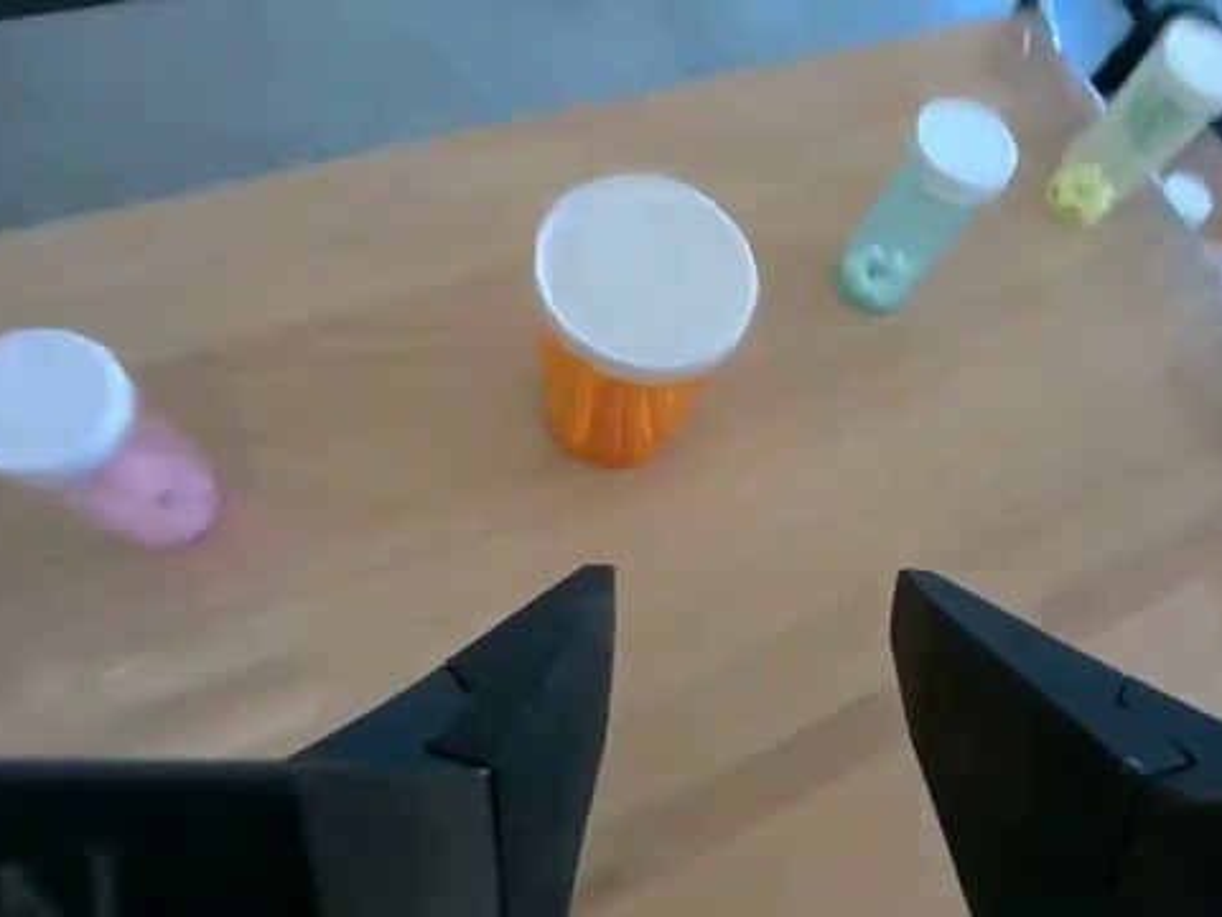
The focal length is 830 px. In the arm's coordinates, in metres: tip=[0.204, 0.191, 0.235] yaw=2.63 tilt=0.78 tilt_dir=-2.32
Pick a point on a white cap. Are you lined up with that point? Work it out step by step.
White cap: pixel (642, 258)
Spot straight below the gripper: (631, 704)
Offset right in the image: about -0.011 m
Offset up in the image: about 0.080 m
Image right, in the arm's axes = (cos(yaw), sin(yaw)) = (cos(2.63), sin(2.63)) = (-0.872, 0.490)
Image up, in the arm's axes = (-sin(yaw), cos(yaw)) = (-0.490, -0.872)
Move = offset right * image right + offset up * image up = -0.011 * (-0.872, 0.490) + 0.080 * (-0.490, -0.872) = (-0.030, -0.075) m
Target = tip + move = (0.204, 0.191) + (-0.030, -0.075) = (0.174, 0.116) m
Length of the move = sqrt((-0.030)^2 + (-0.075)^2) = 0.081 m
Lined up (within 0.02 m)? 0.081 >= 0.02, so no
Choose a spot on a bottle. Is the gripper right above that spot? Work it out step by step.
Bottle: pixel (44, 419)
Spot straight below the gripper: (631, 704)
Offset right in the image: about -0.112 m
Offset up in the image: about 0.036 m
Image right, in the arm's axes = (cos(yaw), sin(yaw)) = (cos(2.63), sin(2.63)) = (-0.872, 0.490)
Image up, in the arm's axes = (-sin(yaw), cos(yaw)) = (-0.490, -0.872)
Move = offset right * image right + offset up * image up = -0.112 * (-0.872, 0.490) + 0.036 * (-0.490, -0.872) = (0.080, -0.086) m
Target = tip + move = (0.204, 0.191) + (0.080, -0.086) = (0.284, 0.105) m
Length of the move = sqrt(0.080^2 + (-0.086)^2) = 0.117 m
Lined up (within 0.02 m)? 0.117 >= 0.02, so no
